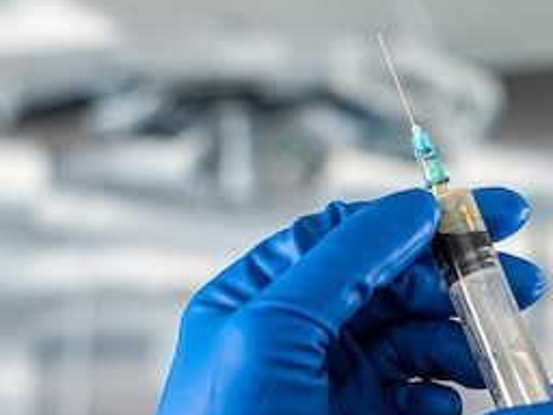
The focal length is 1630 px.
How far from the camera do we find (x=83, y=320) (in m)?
5.10

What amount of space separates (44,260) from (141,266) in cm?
44

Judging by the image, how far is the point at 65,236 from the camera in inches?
206

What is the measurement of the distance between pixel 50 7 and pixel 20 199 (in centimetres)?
100

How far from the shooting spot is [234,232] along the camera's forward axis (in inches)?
186

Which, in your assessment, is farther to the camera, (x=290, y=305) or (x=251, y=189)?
(x=251, y=189)

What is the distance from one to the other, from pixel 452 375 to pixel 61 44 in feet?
12.8

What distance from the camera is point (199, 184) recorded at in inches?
123

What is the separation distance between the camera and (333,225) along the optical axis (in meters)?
1.02

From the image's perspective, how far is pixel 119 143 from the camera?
16.8ft

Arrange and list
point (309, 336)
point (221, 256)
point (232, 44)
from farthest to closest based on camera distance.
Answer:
point (221, 256)
point (232, 44)
point (309, 336)

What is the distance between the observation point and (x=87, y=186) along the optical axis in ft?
17.1

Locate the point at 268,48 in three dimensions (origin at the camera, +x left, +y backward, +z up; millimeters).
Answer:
(11, -2579, 247)

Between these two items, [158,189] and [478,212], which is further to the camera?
[158,189]

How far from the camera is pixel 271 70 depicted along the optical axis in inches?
101

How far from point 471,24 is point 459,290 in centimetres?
334

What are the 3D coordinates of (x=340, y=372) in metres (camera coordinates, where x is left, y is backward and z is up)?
(-0.04, -1.00, -0.10)

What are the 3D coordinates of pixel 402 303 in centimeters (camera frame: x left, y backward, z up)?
(-8, -102, -6)

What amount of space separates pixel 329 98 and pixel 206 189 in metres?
0.60

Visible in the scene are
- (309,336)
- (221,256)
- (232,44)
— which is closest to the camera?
(309,336)

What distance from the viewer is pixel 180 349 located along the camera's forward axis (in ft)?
3.22

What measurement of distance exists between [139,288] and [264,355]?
13.3 feet
